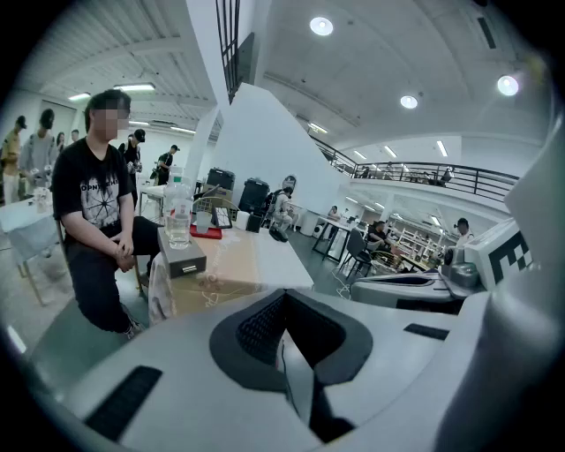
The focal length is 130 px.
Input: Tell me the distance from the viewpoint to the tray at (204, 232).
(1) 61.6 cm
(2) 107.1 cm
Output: (1)
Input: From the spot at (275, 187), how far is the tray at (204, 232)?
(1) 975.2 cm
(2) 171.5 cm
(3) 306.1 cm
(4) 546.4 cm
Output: (3)
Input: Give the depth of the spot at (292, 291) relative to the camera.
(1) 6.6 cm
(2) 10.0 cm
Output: (2)
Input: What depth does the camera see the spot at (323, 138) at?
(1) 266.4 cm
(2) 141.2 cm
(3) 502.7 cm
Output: (3)
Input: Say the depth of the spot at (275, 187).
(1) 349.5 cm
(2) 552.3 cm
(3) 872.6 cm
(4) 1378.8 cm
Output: (1)
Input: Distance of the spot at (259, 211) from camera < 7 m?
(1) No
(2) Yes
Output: (2)
